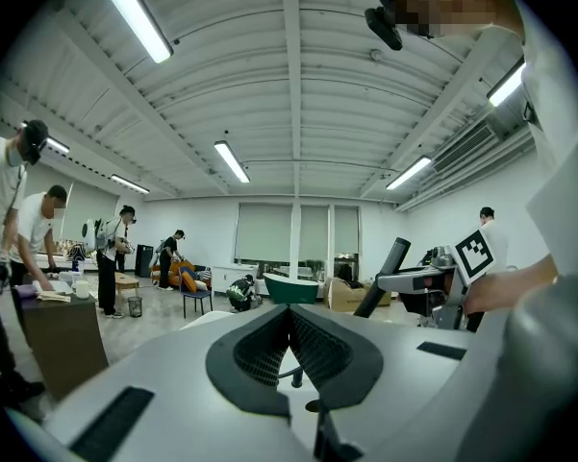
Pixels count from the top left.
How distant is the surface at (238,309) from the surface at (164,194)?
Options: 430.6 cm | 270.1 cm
430.6 cm
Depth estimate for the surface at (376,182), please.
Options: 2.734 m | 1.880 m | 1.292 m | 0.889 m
2.734 m
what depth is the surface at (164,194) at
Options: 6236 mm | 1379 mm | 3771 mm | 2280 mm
3771 mm
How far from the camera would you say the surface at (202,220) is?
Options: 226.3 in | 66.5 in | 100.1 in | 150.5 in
150.5 in
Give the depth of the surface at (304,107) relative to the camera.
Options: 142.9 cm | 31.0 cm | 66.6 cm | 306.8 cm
142.9 cm
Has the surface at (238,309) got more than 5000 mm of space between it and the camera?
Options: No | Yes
No
